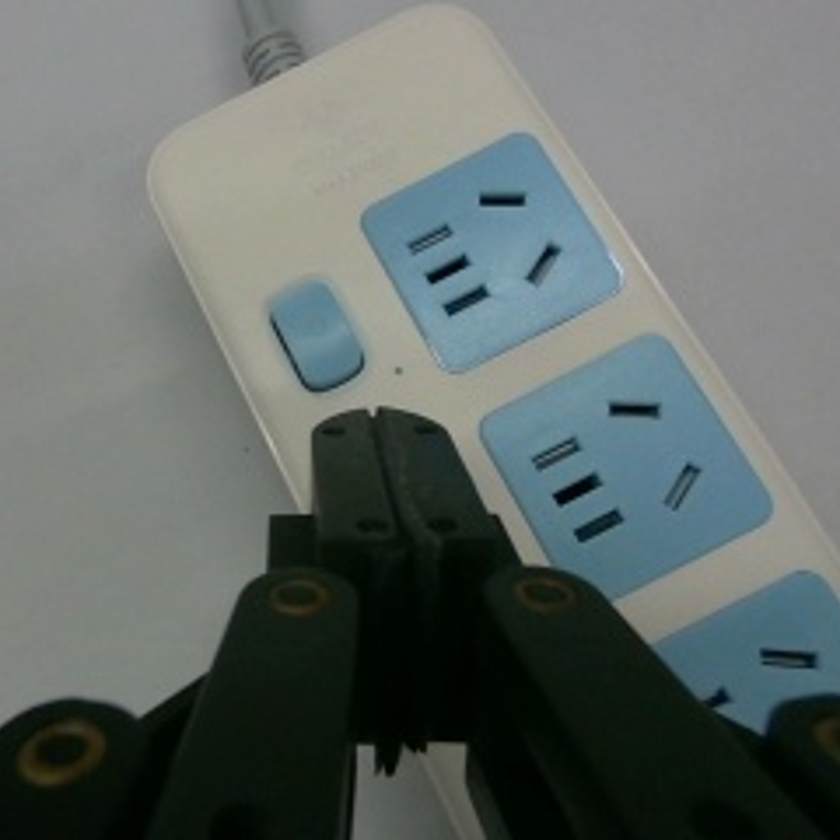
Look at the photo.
What does the blue rocker switch measure across?
Answer:
In reality, the blue rocker switch is 11 mm wide.
How far is the power strip at 421,278 to the blue rocker switch at 309,320?
Answer:
The distance of the power strip at 421,278 from the blue rocker switch at 309,320 is about 20 mm.
Where along the depth axis is the blue rocker switch, counting from the camera?
Answer:
The camera's distance to the blue rocker switch comes out to 129 mm.
